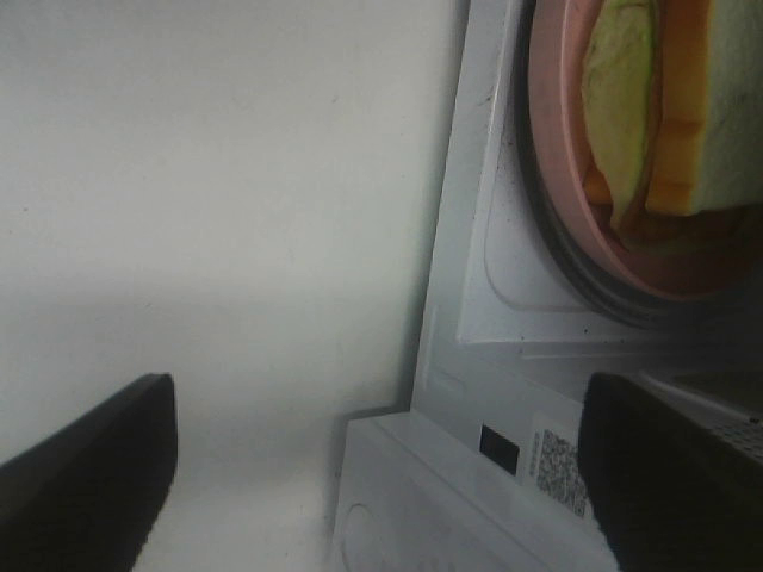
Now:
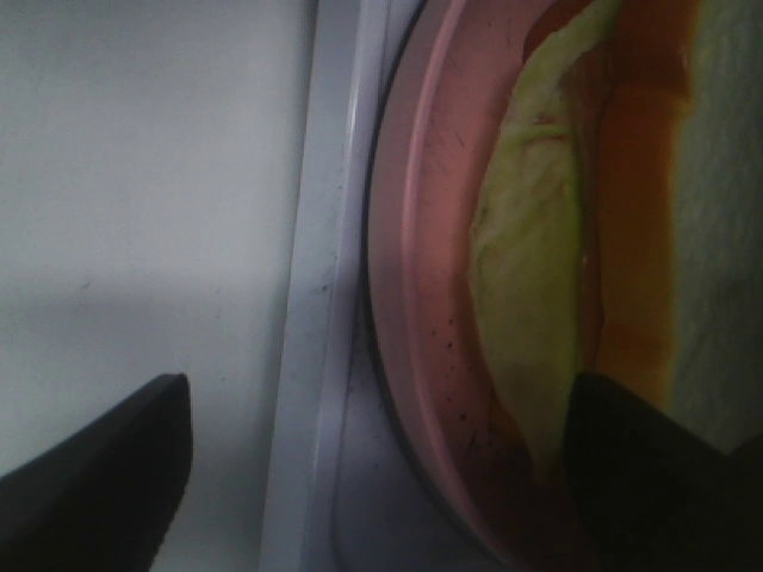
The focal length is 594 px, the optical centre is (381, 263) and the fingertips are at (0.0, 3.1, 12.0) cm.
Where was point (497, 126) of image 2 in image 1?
out of view
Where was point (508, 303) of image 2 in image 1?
[605, 106]
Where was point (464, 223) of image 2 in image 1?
[578, 58]
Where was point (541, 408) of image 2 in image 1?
[622, 173]
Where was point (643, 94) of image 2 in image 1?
out of view
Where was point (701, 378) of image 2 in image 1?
[723, 145]
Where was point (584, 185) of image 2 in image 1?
[655, 33]
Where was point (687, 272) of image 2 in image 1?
[715, 79]
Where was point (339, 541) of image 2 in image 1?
[486, 263]
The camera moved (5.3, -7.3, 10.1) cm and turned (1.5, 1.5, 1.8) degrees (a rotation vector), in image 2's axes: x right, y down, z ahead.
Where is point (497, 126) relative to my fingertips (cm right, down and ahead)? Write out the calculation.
In image 1: out of view, so can't triangulate
Depth ~ 16.4 cm
Right of the camera = (x - centre x) * depth / focal length = (497 - 381) * 16.4 / 594 = 3.2 cm
Down from the camera = (y - centre y) * depth / focal length = (126 - 263) * 16.4 / 594 = -3.8 cm
Offset = (right, down, depth) - fingertips = (3.2, -3.8, 16.4) - (0.0, 3.1, 12.0) = (3.2, -6.9, 4.4) cm
If I closed now, would that point be between the fingertips? no
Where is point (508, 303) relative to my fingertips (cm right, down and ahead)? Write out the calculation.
In image 1: (605, 106)
Lens distortion: small
Without the rotation = (605, 106) rotated by (-1.5, -1.5, -1.8) degrees = (581, 117)
Shift in y = 117 - 303 = -186 px
Pixels from centre = 117 - 263 = -146 px
Depth = (focal length * move down - pixels from centre * move ahead) / shift = (594 * (-7.3) - (-146) * 10.1) / (-186) = (-4336.2 - (-1474.6)) / (-186) = -2861.6 / (-186) = 15.4 cm
Right of the camera = (x - centre x) * depth / focal length = (508 - 381) * 15.4 / 594 = 3.3 cm
Down from the camera = (y - centre y) * depth / focal length = (303 - 263) * 15.4 / 594 = 1.0 cm
Offset = (right, down, depth) - fingertips = (3.3, 1.0, 15.4) - (0.0, 3.1, 12.0) = (3.3, -2.1, 3.4) cm
If I closed now, would that point be between the fingertips? no
